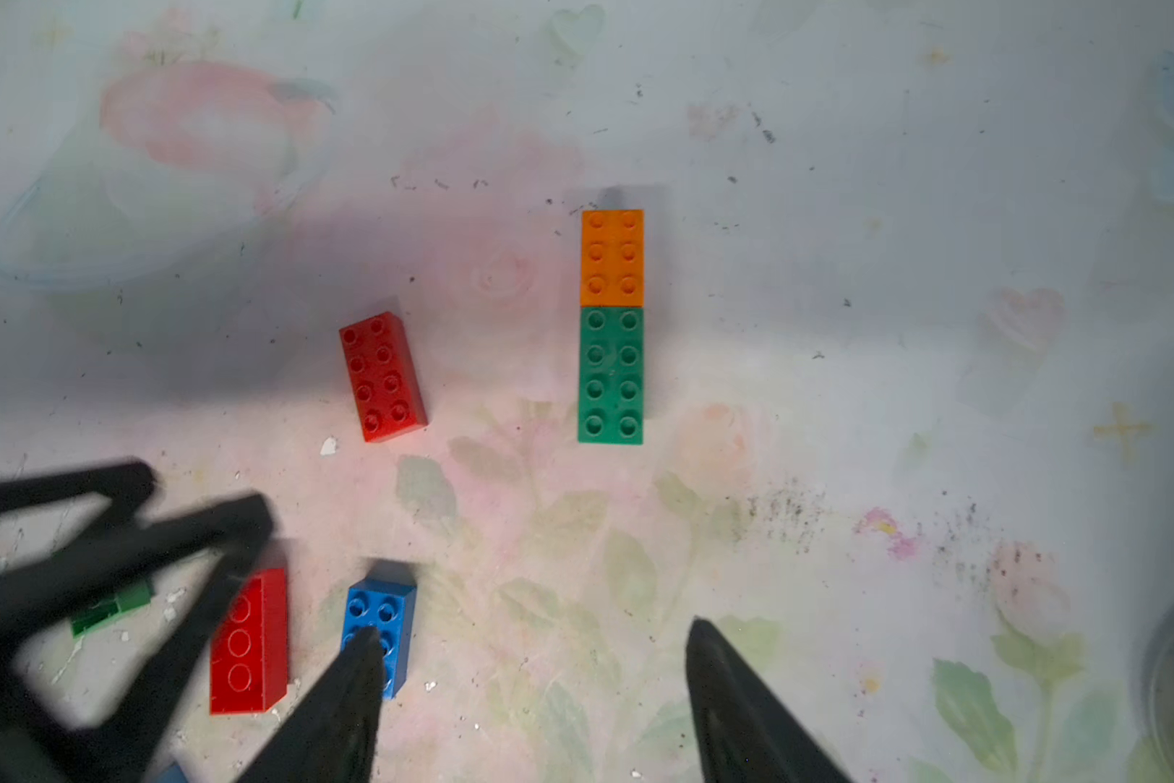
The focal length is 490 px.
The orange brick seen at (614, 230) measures 3.1 centimeters across.
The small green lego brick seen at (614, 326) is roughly 3.1 centimeters across.
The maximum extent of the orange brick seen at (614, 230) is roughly 4.8 centimeters.
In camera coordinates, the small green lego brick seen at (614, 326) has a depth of 24.8 centimeters.
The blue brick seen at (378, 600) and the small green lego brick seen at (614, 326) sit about 18.4 centimeters from each other.
